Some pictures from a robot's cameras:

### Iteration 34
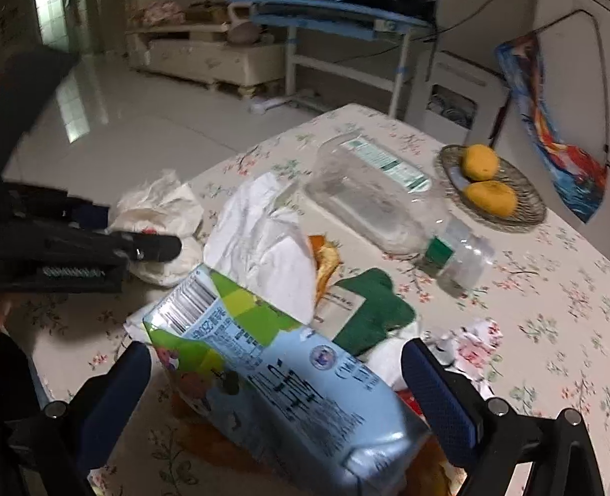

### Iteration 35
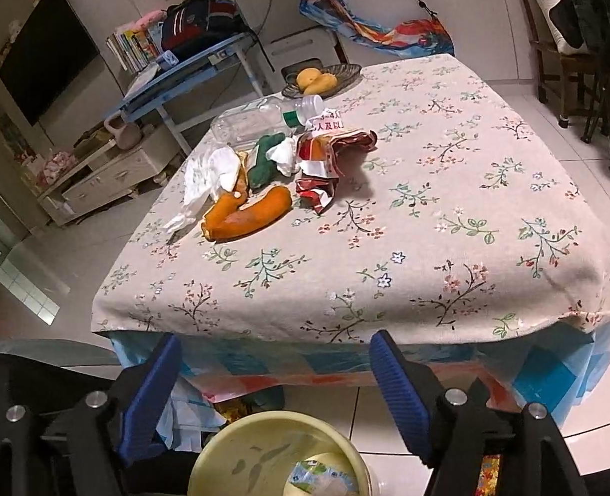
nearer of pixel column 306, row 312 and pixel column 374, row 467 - Pixel column 306, row 312
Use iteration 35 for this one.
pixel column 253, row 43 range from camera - 110.9 cm
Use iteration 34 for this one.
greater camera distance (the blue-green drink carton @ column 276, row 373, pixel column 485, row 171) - Pixel column 485, row 171
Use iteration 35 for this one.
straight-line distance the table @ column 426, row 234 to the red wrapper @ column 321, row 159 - 11.3 cm
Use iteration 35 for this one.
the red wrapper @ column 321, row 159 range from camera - 25.7 cm
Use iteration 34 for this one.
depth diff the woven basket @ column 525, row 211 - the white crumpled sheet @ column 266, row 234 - 9.7 cm
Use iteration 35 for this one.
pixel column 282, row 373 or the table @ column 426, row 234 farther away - Pixel column 282, row 373
